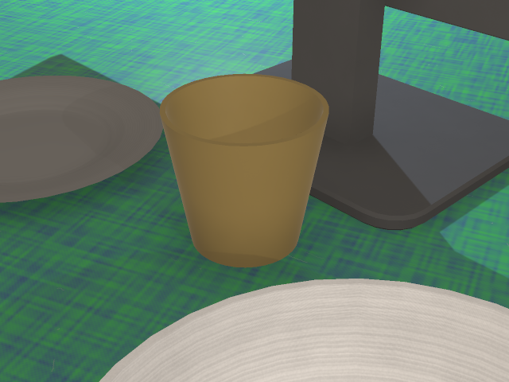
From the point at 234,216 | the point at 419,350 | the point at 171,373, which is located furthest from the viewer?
the point at 234,216

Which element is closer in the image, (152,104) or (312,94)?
(312,94)

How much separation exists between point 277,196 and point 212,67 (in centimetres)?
29.5

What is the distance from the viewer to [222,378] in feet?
0.89

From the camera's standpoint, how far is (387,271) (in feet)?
1.30

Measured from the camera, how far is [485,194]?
0.46 metres

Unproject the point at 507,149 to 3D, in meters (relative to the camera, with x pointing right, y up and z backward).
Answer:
(0.168, 0.028, -0.494)

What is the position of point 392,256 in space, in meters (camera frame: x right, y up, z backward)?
(0.076, -0.036, -0.409)

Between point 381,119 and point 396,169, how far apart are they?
72 mm

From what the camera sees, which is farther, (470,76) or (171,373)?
(470,76)

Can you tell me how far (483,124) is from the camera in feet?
1.72

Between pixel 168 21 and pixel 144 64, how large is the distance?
117 mm

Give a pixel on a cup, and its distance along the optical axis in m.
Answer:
(244, 180), 0.360 m

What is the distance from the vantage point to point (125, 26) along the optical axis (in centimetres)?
73.2

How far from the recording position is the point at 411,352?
280mm

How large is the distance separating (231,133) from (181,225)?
0.06m

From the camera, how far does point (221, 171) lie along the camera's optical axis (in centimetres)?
35.9

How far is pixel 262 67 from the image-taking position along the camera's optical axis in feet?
2.11
